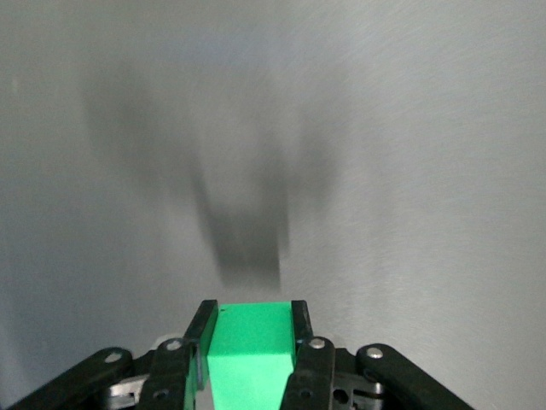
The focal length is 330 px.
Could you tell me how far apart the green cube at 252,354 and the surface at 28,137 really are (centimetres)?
I get 17.8 cm.

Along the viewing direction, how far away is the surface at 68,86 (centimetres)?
About 18.0 cm from the camera.

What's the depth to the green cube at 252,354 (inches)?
4.8 in.

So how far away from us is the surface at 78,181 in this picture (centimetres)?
19.4 cm.

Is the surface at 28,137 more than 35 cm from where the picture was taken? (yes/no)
no

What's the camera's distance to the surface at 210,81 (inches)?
It's about 6.7 in away.

